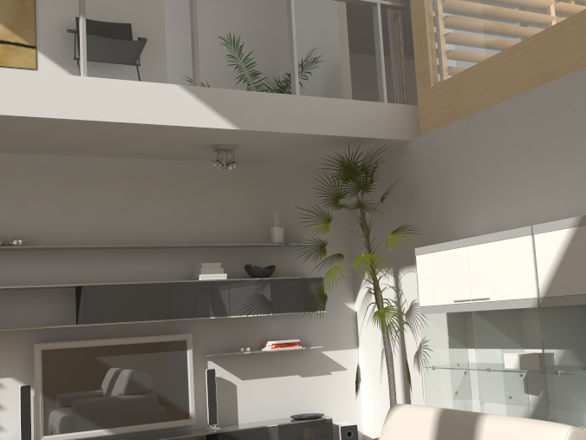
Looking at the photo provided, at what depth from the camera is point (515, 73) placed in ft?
17.4

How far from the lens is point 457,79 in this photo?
19.3 ft

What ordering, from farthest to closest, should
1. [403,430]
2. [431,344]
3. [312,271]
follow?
[312,271]
[431,344]
[403,430]

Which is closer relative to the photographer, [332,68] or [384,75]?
[384,75]

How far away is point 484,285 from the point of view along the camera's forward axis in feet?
15.8

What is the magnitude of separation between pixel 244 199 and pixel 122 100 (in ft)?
5.80

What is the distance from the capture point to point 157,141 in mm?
5881

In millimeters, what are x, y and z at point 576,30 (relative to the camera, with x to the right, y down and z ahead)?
(1787, -1190, 4795)

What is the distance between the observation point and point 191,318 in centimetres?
612

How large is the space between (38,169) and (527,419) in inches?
173

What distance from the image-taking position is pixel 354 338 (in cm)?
705

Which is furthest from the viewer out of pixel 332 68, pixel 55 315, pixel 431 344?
pixel 332 68

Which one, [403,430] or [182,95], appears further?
[182,95]

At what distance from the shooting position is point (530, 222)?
5.01m

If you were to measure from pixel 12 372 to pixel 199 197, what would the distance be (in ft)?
6.65

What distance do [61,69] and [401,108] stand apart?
277 cm

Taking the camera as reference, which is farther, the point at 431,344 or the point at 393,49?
the point at 393,49

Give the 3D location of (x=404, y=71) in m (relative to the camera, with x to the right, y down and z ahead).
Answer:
(0.96, -1.28, 6.60)

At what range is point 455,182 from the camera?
575 centimetres

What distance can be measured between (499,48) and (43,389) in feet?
13.7

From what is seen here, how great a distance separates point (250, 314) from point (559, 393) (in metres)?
2.74

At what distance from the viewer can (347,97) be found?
7447 millimetres

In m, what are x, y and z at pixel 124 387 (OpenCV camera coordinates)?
(-1.31, 1.30, 6.03)
